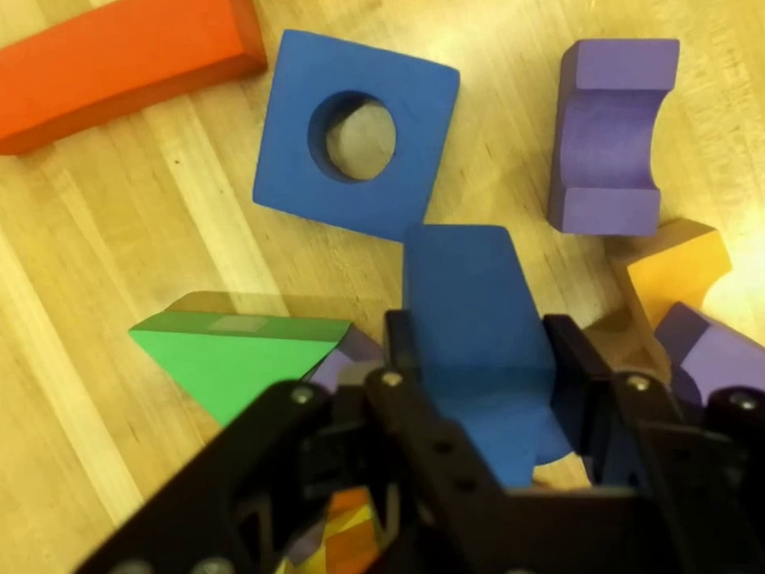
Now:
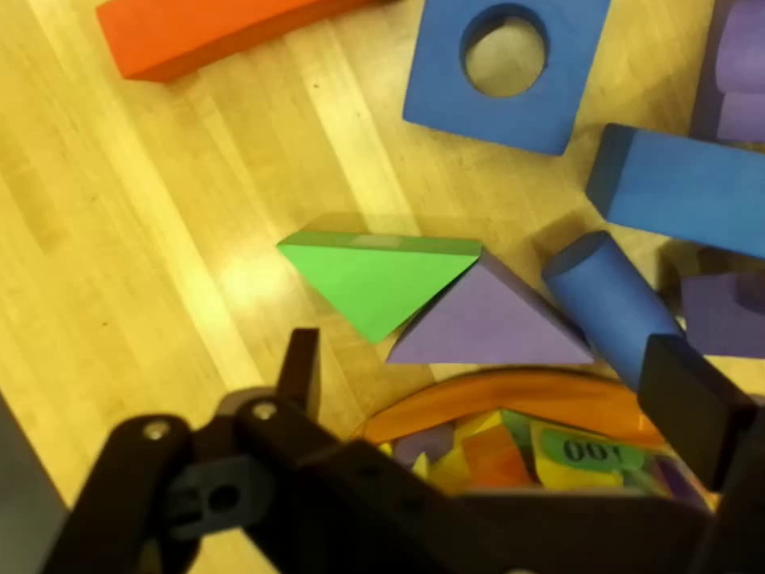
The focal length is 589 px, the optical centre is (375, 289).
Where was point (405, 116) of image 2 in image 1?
[256, 200]
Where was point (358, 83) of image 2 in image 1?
[220, 159]
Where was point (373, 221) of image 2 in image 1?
[240, 301]
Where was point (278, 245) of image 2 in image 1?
[132, 330]
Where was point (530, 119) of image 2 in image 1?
[381, 204]
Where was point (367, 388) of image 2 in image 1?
hidden
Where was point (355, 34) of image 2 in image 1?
[215, 111]
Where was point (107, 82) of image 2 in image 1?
out of view
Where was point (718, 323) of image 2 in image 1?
hidden
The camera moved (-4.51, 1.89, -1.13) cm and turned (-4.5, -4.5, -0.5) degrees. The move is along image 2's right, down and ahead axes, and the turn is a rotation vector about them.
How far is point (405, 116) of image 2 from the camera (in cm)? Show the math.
Same point in image 1: (256, 200)
Lens distortion: small
With the camera's turn undone = (256, 200) rotated by (4.5, 4.5, 0.5) degrees = (303, 153)
Shift in x = 303 − 405 = -102 px
Pixels from centre = 303 − 375 = -72 px
Depth = (focal length × move right − pixels from centre × move ahead) ÷ shift = (589 × (-4.51) − (-72) × (-1.13)) ÷ (-102) = (-2656.39 − 81.36) ÷ (-102) = -2737.75 ÷ (-102) = 26.8 cm
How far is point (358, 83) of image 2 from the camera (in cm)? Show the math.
Same point in image 1: (220, 159)
Lens distortion: small
With the camera's turn undone = (220, 159) rotated by (4.5, 4.5, 0.5) degrees = (267, 111)
Shift in x = 267 − 358 = -91 px
Pixels from centre = 267 − 375 = -108 px
Depth = (focal length × move right − pixels from centre × move ahead) ÷ shift = (589 × (-4.51) − (-108) × (-1.13)) ÷ (-91) = (-2656.39 − 122.04) ÷ (-91) = -2778.43 ÷ (-91) = 30.5 cm
